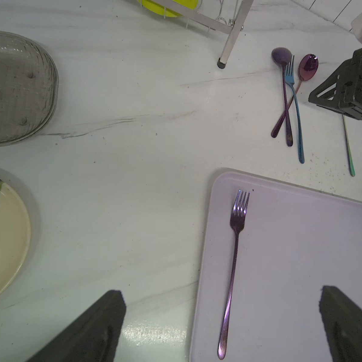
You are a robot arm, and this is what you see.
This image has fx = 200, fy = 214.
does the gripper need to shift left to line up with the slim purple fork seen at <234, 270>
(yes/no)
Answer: no
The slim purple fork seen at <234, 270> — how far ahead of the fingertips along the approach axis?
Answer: 14.8 cm
